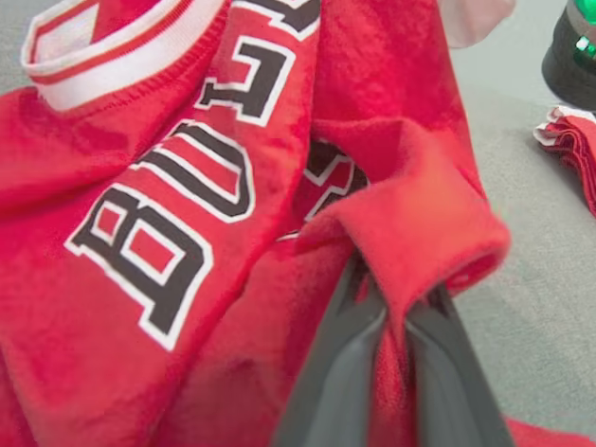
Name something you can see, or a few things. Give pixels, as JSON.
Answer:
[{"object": "jersey", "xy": [54, 207]}]

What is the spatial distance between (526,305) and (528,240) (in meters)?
0.068

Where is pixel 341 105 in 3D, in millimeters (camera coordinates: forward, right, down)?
(151, 14, -39)

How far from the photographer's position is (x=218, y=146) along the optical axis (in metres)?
0.148

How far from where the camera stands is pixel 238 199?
5.43 inches

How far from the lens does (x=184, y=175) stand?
0.147 meters

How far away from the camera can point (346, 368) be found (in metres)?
0.069

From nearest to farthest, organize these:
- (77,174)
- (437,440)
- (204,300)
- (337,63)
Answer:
(437,440) < (204,300) < (337,63) < (77,174)

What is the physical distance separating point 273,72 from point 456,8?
0.205ft

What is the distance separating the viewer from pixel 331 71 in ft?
0.490

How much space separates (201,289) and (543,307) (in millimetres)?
264

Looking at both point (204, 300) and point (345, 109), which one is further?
point (345, 109)

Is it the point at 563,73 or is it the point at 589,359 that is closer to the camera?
the point at 563,73

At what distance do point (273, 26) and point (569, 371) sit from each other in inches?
10.82

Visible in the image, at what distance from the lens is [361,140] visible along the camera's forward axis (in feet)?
0.456

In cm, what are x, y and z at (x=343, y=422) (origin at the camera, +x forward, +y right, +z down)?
(6.3, 0.6, 2.7)

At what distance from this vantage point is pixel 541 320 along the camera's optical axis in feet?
0.952

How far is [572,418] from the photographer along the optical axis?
0.257 m
